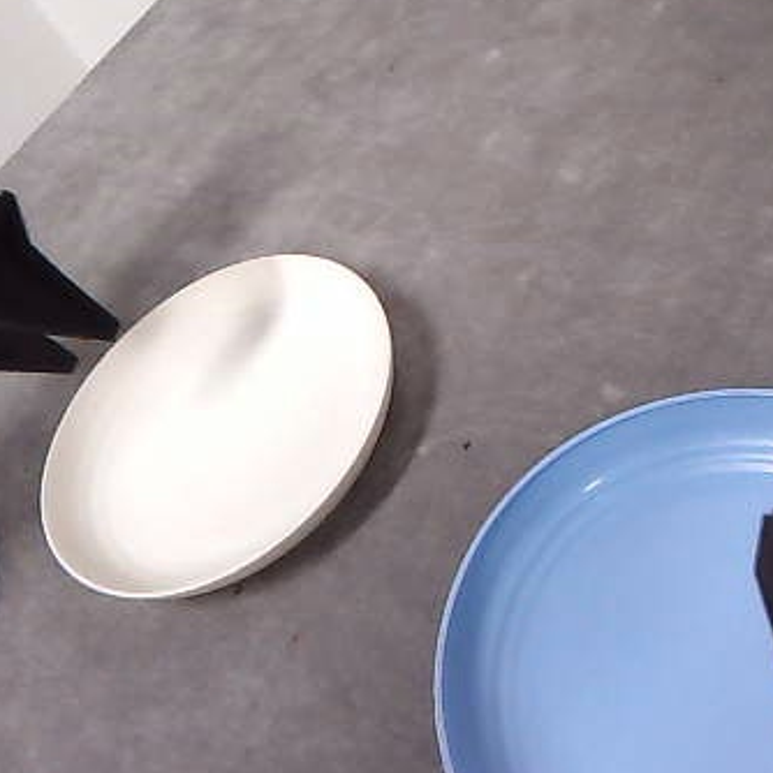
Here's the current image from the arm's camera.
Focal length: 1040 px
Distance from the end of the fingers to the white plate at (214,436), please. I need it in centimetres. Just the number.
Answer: 42.3
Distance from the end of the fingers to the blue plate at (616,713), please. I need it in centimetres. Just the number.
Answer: 27.2
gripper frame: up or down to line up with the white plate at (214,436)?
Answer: down
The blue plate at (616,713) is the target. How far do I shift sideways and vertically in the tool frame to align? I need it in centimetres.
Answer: right by 8.2, then down by 19.0
